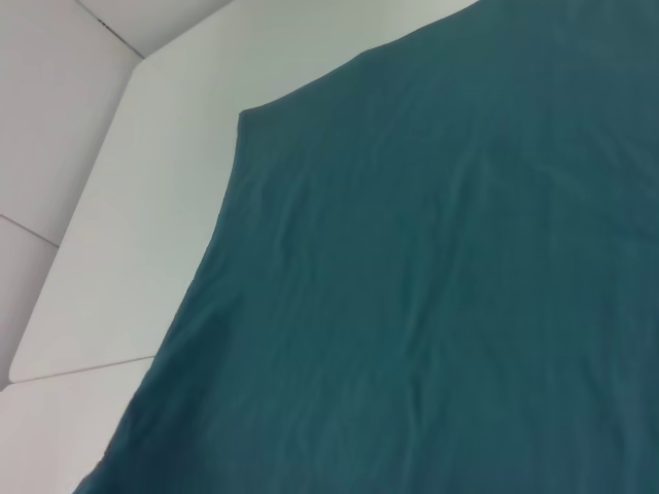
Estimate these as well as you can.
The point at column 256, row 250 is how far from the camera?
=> About 60.8 centimeters from the camera.
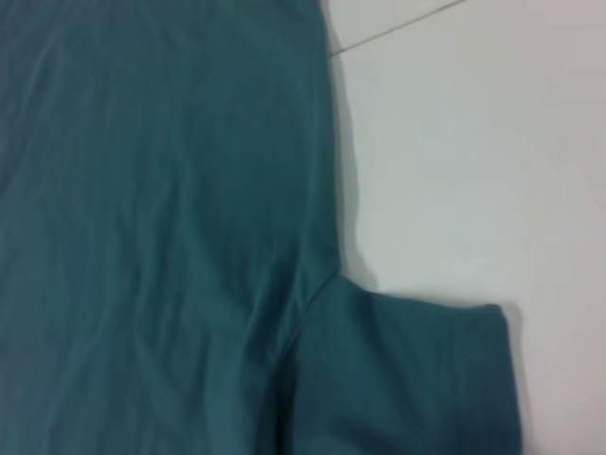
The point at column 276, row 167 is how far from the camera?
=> About 31.2 centimeters from the camera.
